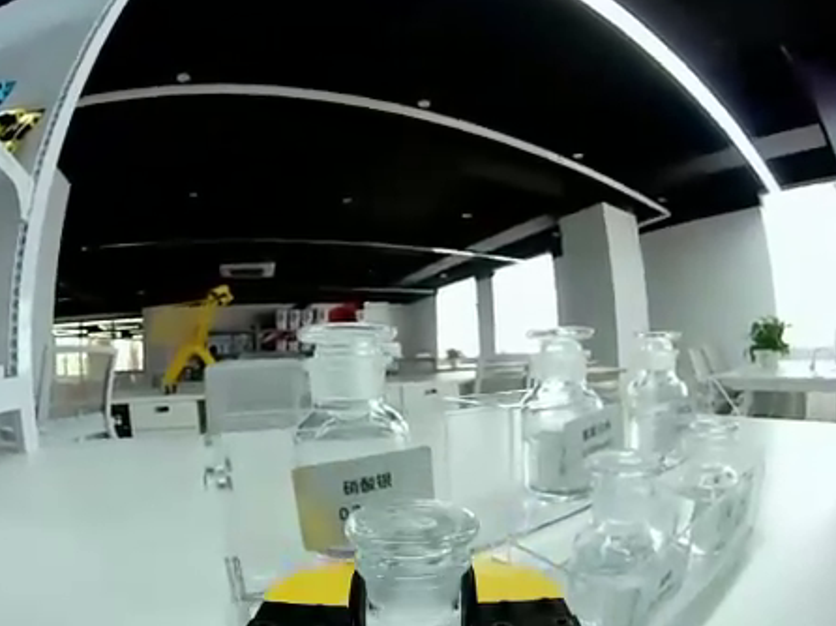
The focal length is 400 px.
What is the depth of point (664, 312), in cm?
437.7
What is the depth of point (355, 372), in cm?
14.6
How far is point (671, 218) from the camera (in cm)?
404.6
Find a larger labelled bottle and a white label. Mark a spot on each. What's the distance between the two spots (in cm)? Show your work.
Larger labelled bottle: pixel (355, 456), depth ≈ 12.9 cm
White label: pixel (330, 490), depth ≈ 12.4 cm
Gap across the image ≈ 1.3 cm
Depth gap = 12.9 − 12.4 = 0.5 cm
Straight-line distance = √(gap across the image² + depth gap²) = √(1.3² + 0.5²) = 1.4 cm
